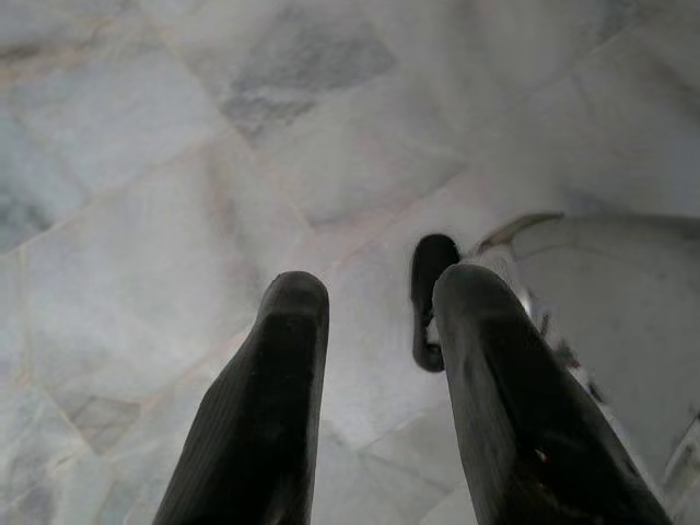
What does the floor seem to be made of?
It seems to be made of marble or similar stone.
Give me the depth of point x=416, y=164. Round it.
~64 cm
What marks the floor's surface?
Grey, marble-like veining and patches
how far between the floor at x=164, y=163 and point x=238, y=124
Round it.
~12 cm
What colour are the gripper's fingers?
The gripper's fingers are black.
